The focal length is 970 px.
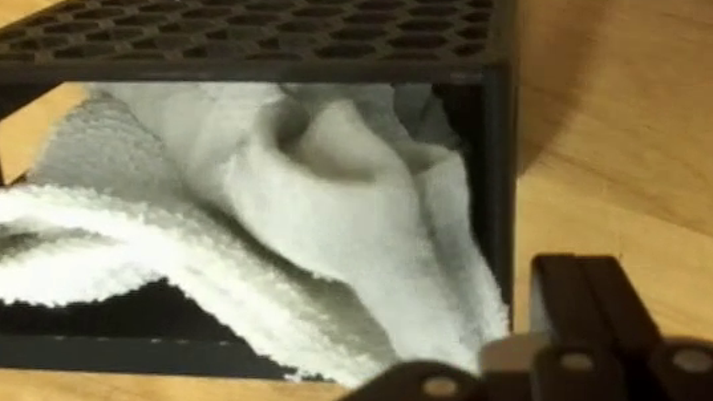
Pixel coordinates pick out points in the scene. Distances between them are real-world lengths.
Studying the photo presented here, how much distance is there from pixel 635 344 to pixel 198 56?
0.441 feet

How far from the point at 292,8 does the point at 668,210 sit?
0.163 metres

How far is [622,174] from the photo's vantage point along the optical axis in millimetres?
344

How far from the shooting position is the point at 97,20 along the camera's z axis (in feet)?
0.851

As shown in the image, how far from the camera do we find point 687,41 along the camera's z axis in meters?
0.322

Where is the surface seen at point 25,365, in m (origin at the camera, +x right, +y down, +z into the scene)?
(-0.083, 0.042, 0.251)

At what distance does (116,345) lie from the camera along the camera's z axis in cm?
24.4

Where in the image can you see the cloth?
[303,195]

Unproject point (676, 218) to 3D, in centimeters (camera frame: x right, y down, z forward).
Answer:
(11.6, 0.6, 34.7)

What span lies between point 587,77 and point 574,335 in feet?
0.707

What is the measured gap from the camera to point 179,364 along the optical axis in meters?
0.244

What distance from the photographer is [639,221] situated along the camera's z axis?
0.349 m

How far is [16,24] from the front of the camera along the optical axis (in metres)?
0.262

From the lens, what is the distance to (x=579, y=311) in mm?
139

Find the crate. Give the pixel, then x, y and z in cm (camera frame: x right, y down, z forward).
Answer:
(271, 21), at (-2.2, -4.7, 25.5)

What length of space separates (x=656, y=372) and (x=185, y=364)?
15.0 centimetres
